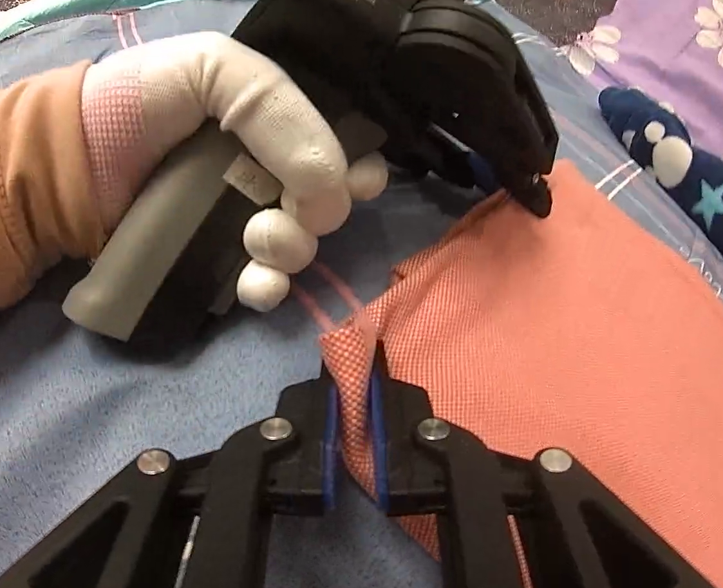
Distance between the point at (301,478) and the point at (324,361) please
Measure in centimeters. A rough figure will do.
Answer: 4 cm
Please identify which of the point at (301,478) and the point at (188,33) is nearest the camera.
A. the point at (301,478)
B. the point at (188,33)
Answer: A
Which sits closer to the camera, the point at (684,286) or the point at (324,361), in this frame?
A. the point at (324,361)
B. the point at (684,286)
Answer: A
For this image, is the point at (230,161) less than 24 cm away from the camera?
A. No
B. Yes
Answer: B
